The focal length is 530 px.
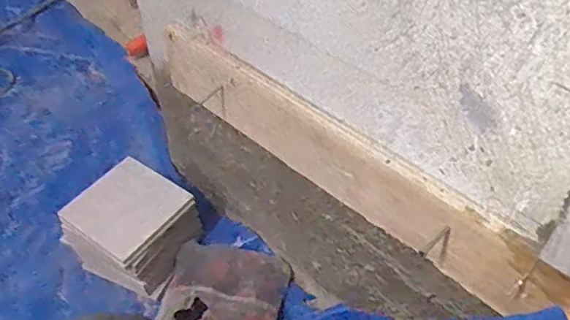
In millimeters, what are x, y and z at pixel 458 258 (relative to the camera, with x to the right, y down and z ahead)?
(173, 98, 524)

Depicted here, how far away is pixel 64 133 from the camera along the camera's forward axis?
3.361ft

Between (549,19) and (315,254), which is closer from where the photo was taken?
(549,19)

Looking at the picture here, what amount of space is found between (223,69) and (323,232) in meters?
0.259

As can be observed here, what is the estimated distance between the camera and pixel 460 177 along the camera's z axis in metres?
0.485

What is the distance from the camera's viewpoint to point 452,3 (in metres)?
0.395

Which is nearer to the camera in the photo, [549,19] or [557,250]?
[549,19]

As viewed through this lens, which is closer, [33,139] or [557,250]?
[557,250]

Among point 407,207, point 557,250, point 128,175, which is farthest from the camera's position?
point 128,175

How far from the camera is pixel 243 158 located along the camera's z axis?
757mm

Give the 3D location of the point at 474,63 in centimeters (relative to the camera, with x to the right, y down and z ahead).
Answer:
(14.8, -7.6, 41.1)

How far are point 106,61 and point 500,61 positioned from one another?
3.049 feet

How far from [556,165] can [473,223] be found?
0.101 m

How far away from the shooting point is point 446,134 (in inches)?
18.47

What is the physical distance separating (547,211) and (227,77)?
381 millimetres

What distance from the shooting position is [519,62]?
1.255 ft

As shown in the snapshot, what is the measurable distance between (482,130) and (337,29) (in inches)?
6.34

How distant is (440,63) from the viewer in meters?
0.435

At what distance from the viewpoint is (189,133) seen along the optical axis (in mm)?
822

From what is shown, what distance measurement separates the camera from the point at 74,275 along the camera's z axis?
0.826 metres

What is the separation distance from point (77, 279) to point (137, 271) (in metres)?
0.141

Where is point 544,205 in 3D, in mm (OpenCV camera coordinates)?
(215, 38, 435)

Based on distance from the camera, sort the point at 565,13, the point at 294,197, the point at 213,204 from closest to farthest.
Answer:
the point at 565,13
the point at 294,197
the point at 213,204
